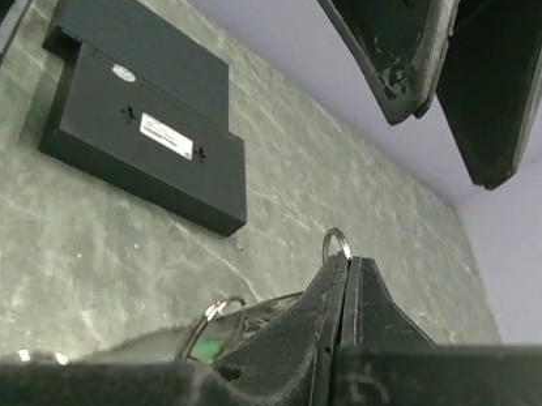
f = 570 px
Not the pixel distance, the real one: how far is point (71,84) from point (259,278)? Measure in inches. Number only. 8.1
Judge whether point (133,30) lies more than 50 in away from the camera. No
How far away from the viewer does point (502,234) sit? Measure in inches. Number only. 34.6
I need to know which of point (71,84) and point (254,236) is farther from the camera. point (254,236)
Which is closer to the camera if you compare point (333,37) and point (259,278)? point (259,278)
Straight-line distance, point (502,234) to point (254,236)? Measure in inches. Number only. 21.0
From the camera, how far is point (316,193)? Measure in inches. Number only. 25.0
